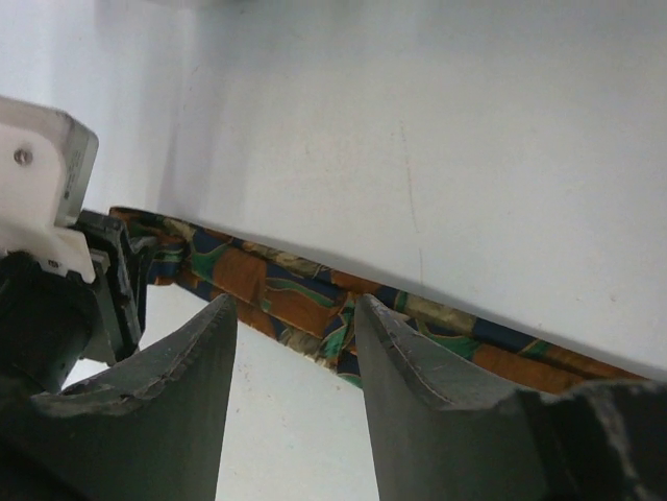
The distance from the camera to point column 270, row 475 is 0.305 m.
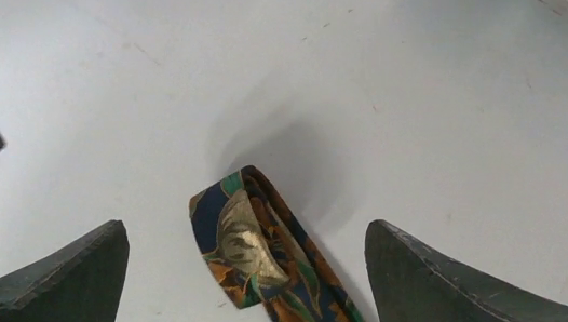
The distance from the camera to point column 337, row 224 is 0.268 m.
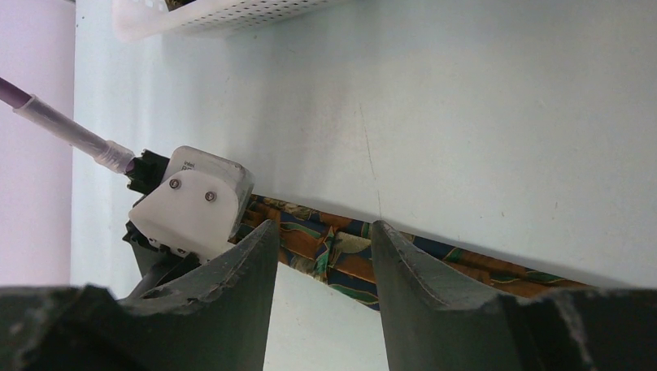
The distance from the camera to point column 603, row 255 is 0.199 m.
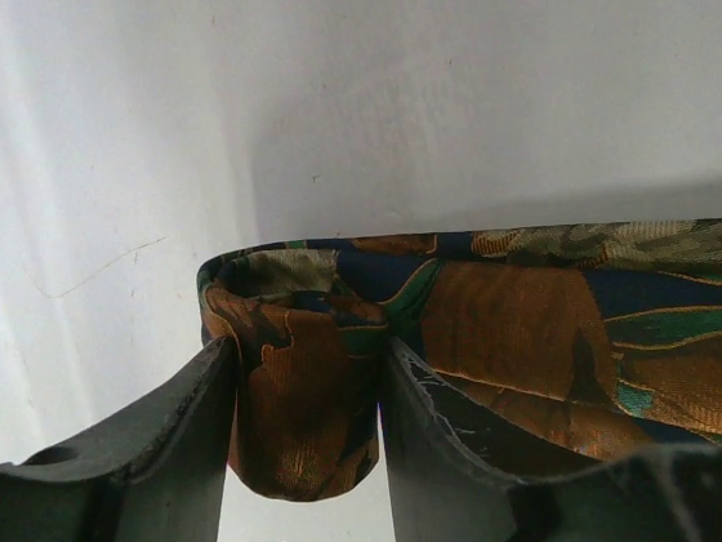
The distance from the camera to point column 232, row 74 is 0.194 m.
